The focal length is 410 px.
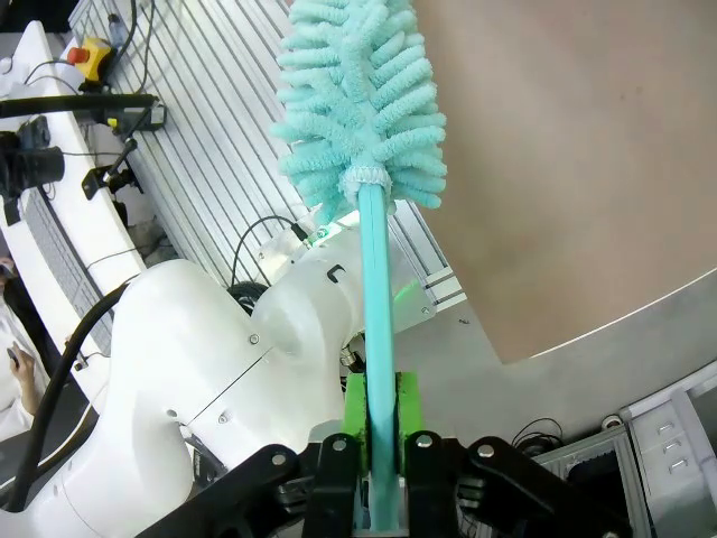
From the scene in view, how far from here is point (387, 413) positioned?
4.91 inches

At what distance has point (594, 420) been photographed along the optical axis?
61.57 inches

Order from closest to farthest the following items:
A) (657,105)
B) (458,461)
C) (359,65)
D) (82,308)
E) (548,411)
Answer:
(458,461), (359,65), (657,105), (82,308), (548,411)

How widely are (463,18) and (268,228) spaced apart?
48.4cm

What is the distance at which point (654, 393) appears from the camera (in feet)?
4.569

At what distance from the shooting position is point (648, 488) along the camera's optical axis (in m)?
1.147

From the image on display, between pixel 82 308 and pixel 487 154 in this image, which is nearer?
pixel 487 154

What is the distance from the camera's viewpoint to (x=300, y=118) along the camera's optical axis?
0.138 m

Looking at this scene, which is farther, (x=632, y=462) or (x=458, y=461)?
(x=632, y=462)

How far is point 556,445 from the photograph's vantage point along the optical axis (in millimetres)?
1688

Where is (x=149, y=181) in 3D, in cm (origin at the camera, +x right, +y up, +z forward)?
(-42.9, 21.6, 80.5)

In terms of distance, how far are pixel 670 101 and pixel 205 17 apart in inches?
29.17

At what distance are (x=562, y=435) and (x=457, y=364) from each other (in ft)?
2.125

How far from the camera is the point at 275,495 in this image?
0.303 ft

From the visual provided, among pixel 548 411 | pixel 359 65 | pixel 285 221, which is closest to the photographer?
pixel 359 65

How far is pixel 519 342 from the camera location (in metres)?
0.464

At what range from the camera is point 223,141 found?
27.37 inches

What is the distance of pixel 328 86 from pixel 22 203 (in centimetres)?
113.1

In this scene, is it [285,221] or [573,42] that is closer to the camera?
[573,42]

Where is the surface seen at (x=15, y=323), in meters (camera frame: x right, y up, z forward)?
(-1.236, -0.162, 1.161)

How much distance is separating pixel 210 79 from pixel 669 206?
73.5cm

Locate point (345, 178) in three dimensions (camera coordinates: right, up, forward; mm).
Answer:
(0, 36, 141)

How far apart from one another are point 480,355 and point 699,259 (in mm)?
1435
